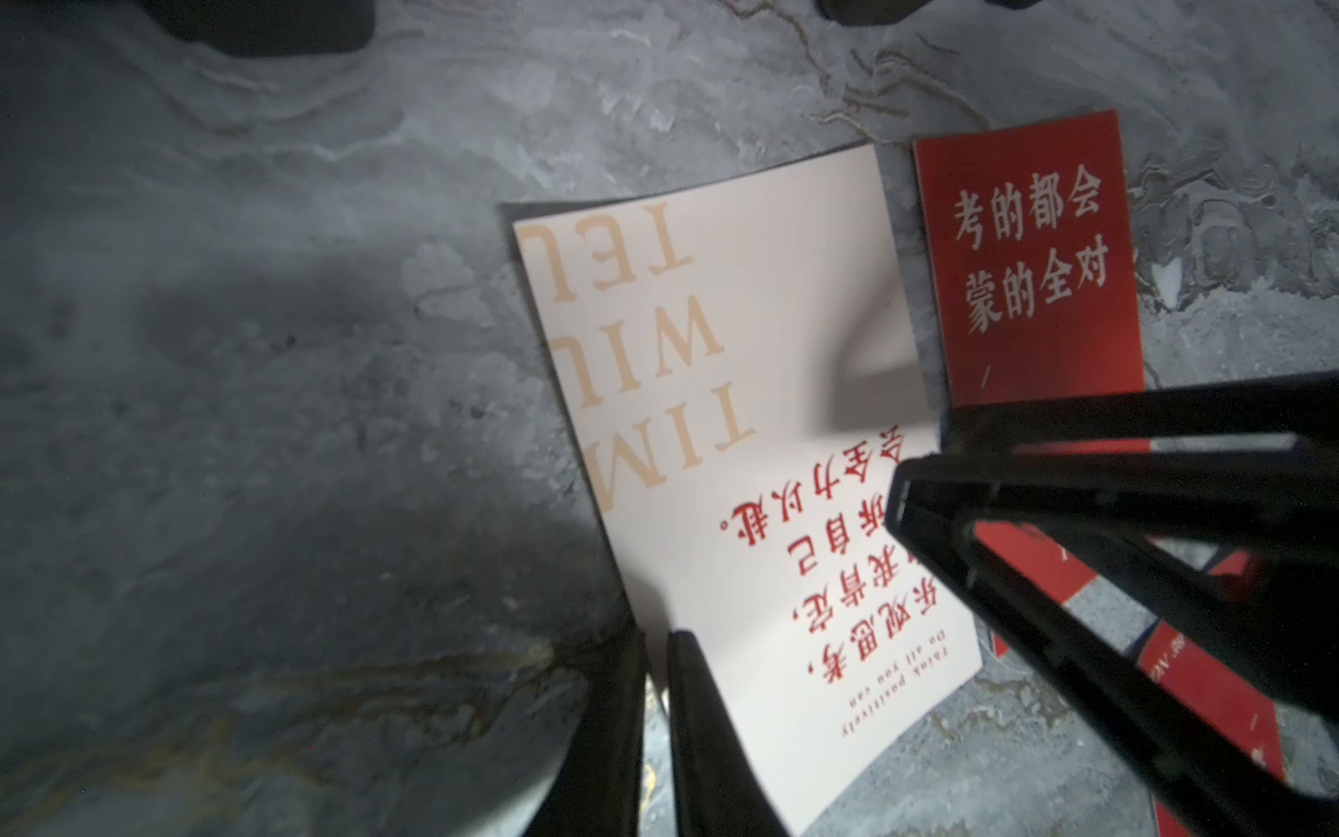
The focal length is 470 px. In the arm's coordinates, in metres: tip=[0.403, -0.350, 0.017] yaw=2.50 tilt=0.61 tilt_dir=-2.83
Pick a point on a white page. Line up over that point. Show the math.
White page: pixel (760, 257)
Where the gripper would land: (651, 650)
Gap right in the image ≈ 0.027 m
Gap up in the image ≈ 0.080 m
Image right, in the arm's axes = (cos(yaw), sin(yaw)) = (cos(2.50), sin(2.50)) = (-0.801, 0.598)
Image up, in the arm's axes = (-sin(yaw), cos(yaw)) = (-0.598, -0.801)
Move = gap right · image right + gap up · image up = 0.027 · (-0.801, 0.598) + 0.080 · (-0.598, -0.801) = (-0.069, -0.048) m
New position = tip + move = (0.403, -0.350) + (-0.069, -0.048) = (0.334, -0.398) m
Length of the move = √((-0.069)² + (-0.048)²) = 0.084 m
Lined up to begin with (within 0.02 m)? 0.084 ≥ 0.02, so no
